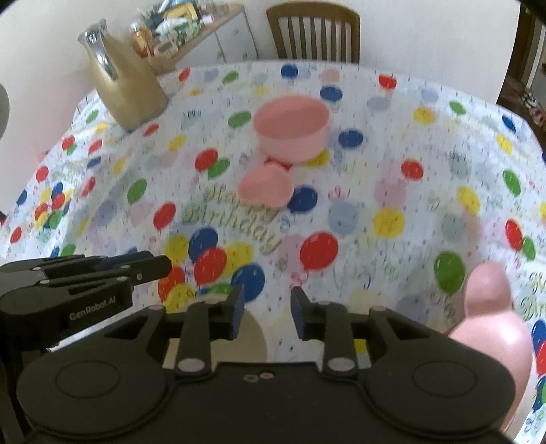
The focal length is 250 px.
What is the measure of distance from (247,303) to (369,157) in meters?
0.263

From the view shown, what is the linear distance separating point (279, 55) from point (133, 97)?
91.8 cm

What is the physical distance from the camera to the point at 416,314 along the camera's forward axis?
0.776 ft

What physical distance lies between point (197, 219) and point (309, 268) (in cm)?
17.3

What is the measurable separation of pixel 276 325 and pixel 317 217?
141 mm

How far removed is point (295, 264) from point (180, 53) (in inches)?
32.17

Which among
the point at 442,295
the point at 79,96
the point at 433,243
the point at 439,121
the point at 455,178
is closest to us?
the point at 442,295

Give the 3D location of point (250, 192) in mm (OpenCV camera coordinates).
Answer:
(-22, -53, 334)

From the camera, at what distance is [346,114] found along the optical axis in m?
0.389

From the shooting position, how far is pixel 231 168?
0.382 metres

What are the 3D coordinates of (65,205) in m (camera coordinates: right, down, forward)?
(-0.476, -0.063, 0.457)

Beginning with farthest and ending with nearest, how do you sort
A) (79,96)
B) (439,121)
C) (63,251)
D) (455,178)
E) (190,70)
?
(79,96)
(190,70)
(63,251)
(439,121)
(455,178)

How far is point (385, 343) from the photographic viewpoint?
0.207 ft

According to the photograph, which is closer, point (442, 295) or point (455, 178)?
point (442, 295)

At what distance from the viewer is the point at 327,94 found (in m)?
0.424

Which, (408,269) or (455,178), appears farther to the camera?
(455,178)

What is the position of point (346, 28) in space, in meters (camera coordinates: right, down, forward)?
(0.321, -0.831, 0.749)

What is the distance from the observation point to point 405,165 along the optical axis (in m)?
0.322

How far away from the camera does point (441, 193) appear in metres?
0.291

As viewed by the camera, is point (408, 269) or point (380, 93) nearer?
point (408, 269)

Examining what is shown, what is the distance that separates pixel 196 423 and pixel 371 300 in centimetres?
25.6

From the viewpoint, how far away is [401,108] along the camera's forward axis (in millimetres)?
374

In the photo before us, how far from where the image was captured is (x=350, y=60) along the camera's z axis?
2.874ft
